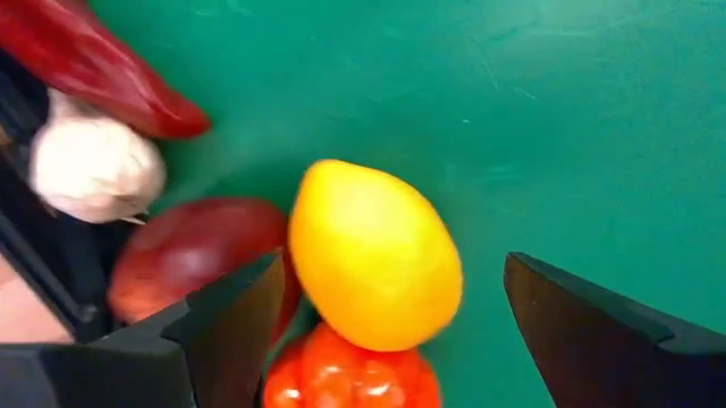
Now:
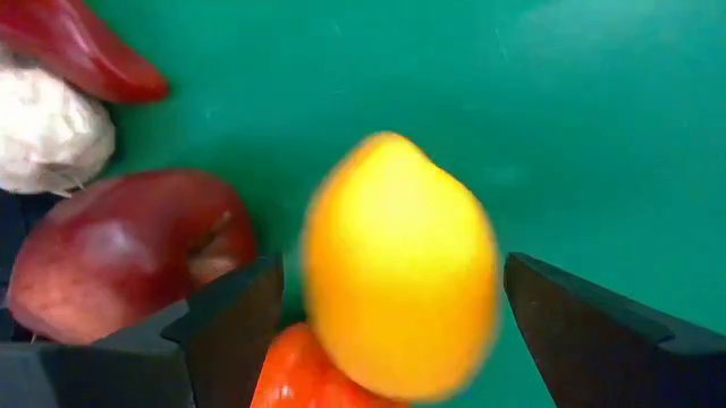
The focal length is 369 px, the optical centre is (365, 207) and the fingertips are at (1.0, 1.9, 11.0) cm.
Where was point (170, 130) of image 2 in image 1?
[213, 158]
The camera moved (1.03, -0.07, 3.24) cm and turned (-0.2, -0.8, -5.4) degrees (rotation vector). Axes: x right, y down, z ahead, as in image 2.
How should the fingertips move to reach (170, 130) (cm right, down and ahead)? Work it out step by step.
Match in image 1: (213, 158)
Lens distortion: small
Corrected for the turn = (213, 158) rotated by (0.2, 0.8, 5.4) degrees = (224, 143)
Parallax in x = 224 - 170 = 54 px
Pixels from centre = 224 - 365 = -141 px
Depth = (focal length * move right - pixels from centre * move ahead) / parallax = (369 * 1.03 - (-141) * 3.24) / 54 = (380.07 - (-456.84)) / 54 = 836.91 / 54 = 15.5 cm
Right of the camera = (x - centre x) * depth / focal length = (170 - 365) * 15.5 / 369 = -8.2 cm
Down from the camera = (y - centre y) * depth / focal length = (130 - 207) * 15.5 / 369 = -3.2 cm
From the fingertips = (right, down, depth) - fingertips = (-8.2, -3.2, 15.5) - (1.0, 1.9, 11.0) = (-9.2, -5.1, 4.5) cm
Between the fingers? no
